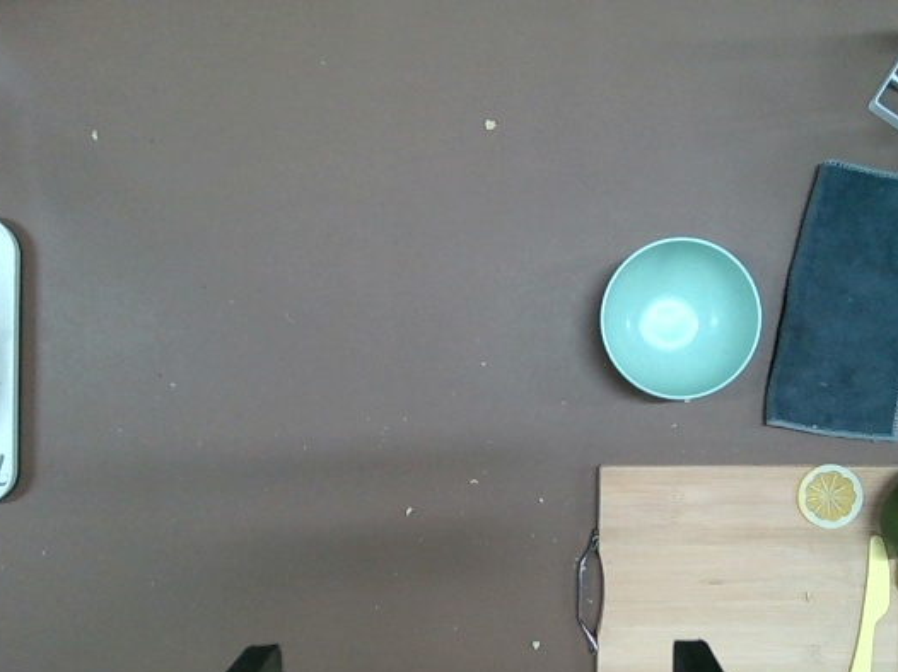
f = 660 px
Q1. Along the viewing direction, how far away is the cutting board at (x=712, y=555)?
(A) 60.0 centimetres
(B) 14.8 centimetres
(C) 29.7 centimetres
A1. A

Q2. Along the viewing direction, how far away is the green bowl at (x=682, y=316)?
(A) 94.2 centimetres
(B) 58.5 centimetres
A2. B

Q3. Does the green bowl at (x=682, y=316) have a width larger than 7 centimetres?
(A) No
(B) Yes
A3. B

